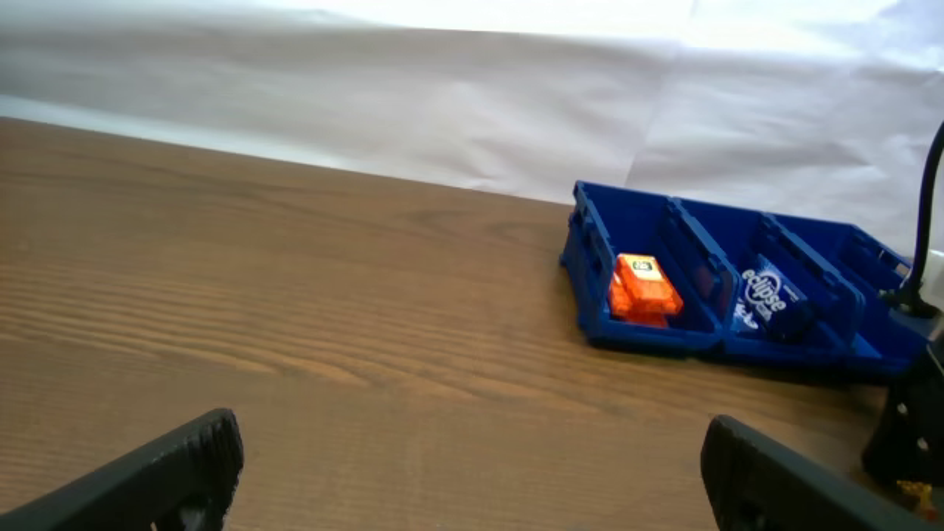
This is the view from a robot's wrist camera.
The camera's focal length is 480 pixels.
How far does the arm still need to advance before the fingertips are even with the blue plastic three-compartment tray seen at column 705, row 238?
Answer:
313 mm
Give the along-axis distance from the fingertip plane to the blue pack seen at column 778, row 303.
Answer:
293 mm
Does the blue plastic three-compartment tray sit on the left-hand side of the gripper in this picture?
Answer:
no
Is the blue pack seen at column 778, row 303 right of the gripper or left of it?
Answer:
right
